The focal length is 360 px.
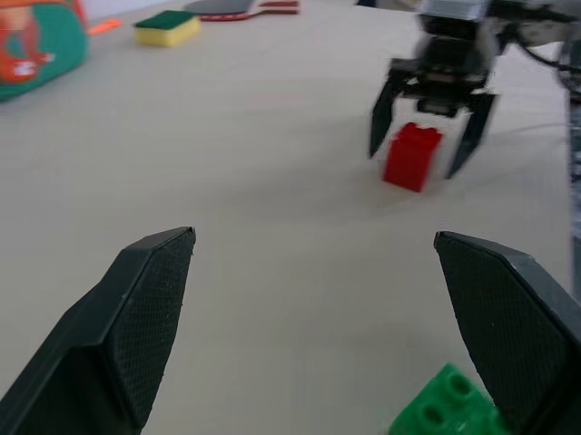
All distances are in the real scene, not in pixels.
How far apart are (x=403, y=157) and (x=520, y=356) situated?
221 millimetres

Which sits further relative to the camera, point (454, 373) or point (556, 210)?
point (556, 210)

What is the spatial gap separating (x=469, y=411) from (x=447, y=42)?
237 millimetres

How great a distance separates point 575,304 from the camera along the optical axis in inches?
2.45

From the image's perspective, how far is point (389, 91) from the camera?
0.967 ft

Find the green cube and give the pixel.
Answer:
(445, 409)

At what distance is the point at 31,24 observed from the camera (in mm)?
389

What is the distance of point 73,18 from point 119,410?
1.724ft

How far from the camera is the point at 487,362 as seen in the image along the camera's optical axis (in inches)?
2.97

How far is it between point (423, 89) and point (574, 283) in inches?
6.85

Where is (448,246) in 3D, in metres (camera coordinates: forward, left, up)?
(0.097, -0.043, -0.008)

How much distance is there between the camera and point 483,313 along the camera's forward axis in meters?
0.078

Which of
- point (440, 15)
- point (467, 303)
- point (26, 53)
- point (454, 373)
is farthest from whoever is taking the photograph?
point (26, 53)

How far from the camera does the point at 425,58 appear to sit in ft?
0.852

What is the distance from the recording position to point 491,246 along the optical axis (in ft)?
0.268

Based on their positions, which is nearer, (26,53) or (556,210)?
(556,210)

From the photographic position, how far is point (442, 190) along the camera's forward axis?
27.6 centimetres

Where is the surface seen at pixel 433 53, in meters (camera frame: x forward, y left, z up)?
(0.256, -0.104, 0.120)
